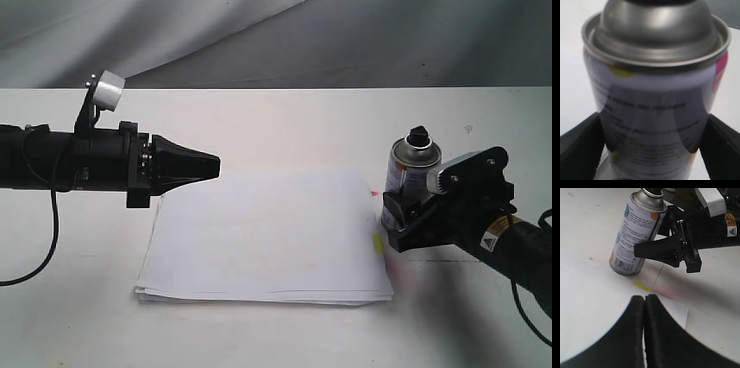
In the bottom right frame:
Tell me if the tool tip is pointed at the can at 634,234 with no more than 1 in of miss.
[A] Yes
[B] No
[A]
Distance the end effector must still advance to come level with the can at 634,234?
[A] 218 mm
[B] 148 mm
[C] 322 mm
[A]
